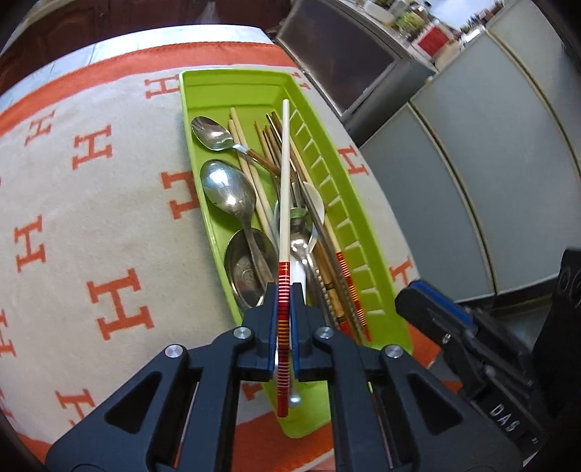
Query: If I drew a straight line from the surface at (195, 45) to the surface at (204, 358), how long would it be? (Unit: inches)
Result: 15
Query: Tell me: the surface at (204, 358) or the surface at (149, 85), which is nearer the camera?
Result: surface at (204, 358)
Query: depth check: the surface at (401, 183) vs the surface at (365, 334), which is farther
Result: surface at (401, 183)
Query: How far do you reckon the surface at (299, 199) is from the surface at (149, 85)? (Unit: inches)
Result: 9
